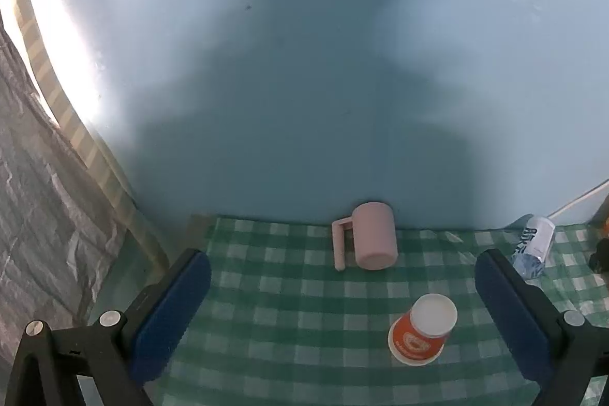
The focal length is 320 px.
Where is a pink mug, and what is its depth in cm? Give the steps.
Position in the image: (370, 223)
Opposite edges: (360, 205), (367, 269)
Apparent size = sqrt((367 - 360)**2 + (269 - 205)**2) = 64 px
Real size ~ 10.8 cm
Depth = focal length * real size / apparent size = 320 * 10.8 / 64 = 54.0 cm
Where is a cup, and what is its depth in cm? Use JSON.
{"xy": [419, 335], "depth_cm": 33.6}
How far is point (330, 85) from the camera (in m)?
0.411
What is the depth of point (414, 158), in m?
0.480
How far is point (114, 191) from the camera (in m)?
0.478
